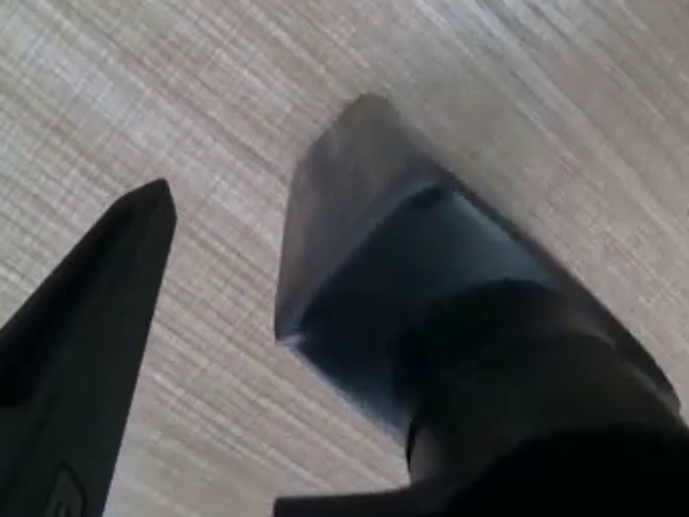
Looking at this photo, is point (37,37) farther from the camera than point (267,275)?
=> no
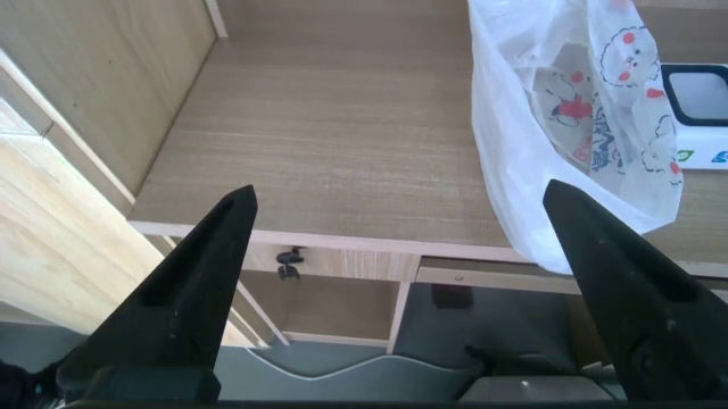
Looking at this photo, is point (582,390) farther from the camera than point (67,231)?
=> yes
